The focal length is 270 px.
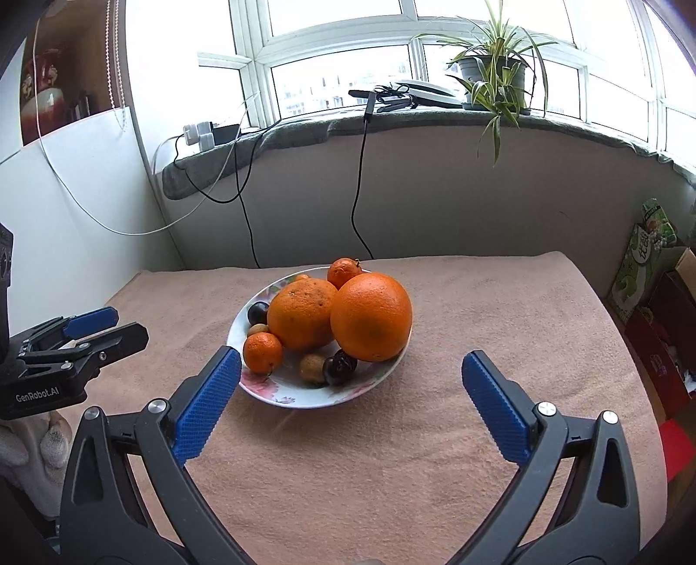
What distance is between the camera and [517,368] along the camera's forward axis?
0.642 ft

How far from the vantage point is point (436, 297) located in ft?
0.961

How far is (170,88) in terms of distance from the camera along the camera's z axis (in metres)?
0.478

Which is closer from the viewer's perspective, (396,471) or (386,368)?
(396,471)

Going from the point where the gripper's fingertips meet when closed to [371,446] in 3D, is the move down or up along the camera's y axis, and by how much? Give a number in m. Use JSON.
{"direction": "down", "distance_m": 0.091}

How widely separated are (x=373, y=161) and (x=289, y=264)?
0.277 m

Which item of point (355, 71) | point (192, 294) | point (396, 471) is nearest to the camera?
point (396, 471)

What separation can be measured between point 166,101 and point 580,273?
0.960m

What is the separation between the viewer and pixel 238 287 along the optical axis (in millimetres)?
370

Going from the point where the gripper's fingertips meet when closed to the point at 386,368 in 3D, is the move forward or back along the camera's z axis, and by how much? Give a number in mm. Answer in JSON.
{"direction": "forward", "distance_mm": 67}

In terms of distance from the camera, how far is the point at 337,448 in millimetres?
171

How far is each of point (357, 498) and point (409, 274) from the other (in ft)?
0.858

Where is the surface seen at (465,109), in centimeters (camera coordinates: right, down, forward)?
(22.6, -32.2, 41.2)

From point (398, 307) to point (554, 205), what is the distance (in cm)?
45.9

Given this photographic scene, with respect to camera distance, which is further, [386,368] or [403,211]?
[403,211]

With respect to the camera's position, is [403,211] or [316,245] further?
[316,245]

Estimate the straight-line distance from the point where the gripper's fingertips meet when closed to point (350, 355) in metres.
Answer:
0.073

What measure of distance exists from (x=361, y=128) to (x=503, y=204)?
0.954ft

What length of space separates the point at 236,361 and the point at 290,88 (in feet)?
4.275

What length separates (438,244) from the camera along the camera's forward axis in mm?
490

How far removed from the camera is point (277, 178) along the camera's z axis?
18.03 inches

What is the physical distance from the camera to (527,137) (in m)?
0.346

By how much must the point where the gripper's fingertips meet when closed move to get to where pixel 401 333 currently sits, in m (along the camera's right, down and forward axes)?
(0.036, 0.006, 0.057)

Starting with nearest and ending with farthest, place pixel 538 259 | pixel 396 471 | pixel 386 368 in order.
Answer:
pixel 396 471 < pixel 386 368 < pixel 538 259

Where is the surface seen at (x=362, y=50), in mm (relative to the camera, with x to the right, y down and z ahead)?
(57, -981, 865)

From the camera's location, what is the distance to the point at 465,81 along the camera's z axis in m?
0.262

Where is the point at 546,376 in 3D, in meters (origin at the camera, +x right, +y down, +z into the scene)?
(0.176, 0.092, 0.180)
